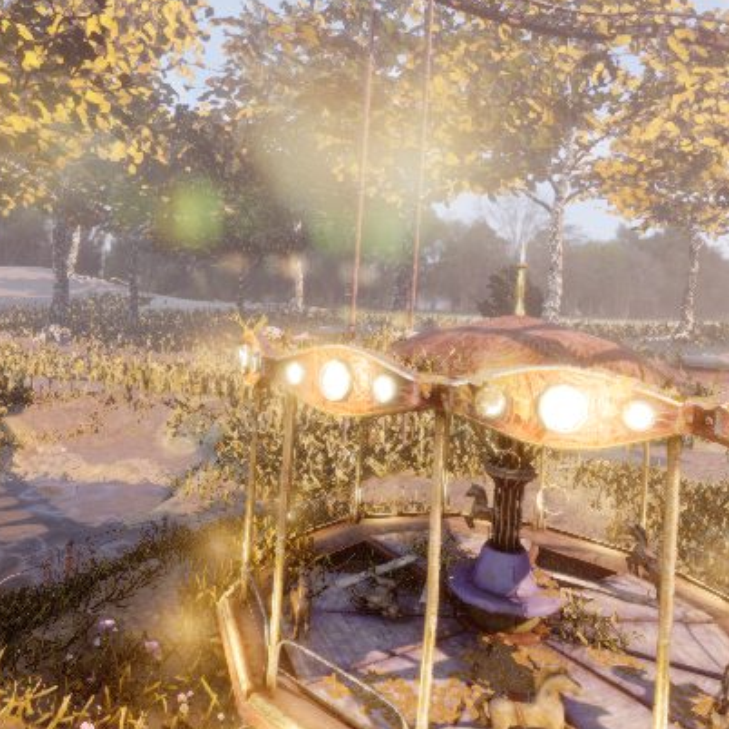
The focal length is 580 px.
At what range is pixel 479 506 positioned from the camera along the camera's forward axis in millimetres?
11638

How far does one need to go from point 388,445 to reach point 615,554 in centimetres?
767

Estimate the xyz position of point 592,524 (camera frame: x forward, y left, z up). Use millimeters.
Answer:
(14815, -5534, -3801)

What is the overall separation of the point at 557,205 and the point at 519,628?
39.8 meters

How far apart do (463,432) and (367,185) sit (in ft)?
153

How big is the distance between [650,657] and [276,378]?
628cm

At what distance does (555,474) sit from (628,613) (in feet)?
26.9

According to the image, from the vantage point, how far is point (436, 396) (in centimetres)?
504

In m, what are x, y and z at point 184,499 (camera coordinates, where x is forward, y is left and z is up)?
(16.60, 5.03, -3.64)

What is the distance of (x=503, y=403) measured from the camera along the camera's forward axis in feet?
15.7

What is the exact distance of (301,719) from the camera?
20.9 ft

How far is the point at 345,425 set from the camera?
56.5 ft

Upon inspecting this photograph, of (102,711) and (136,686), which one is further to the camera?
(136,686)

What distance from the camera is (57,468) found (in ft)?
64.2

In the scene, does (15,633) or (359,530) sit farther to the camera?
(359,530)

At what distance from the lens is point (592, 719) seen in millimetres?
6881

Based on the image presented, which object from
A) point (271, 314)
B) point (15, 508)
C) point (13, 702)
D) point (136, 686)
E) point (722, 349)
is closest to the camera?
point (13, 702)

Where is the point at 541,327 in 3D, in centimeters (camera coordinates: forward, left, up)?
(779, -236, 54)

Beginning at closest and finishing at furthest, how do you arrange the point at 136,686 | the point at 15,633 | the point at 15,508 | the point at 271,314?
the point at 136,686
the point at 15,633
the point at 15,508
the point at 271,314

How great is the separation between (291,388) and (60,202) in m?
54.4

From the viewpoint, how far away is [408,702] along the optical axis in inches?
271

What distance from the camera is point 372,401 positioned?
17.4 ft

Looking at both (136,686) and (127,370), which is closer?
(136,686)
